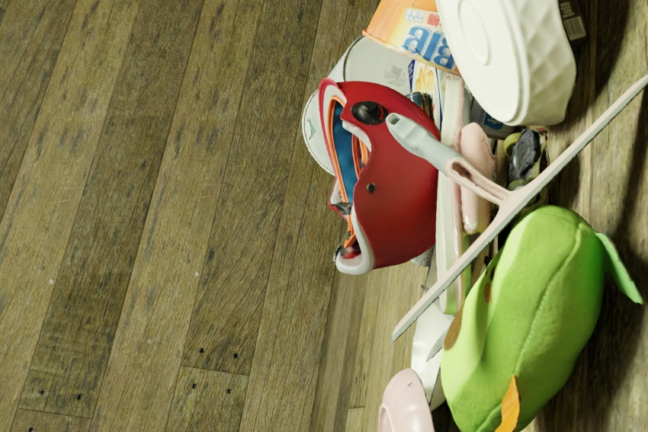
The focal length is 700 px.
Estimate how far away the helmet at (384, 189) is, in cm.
81.7
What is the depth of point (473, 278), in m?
0.70
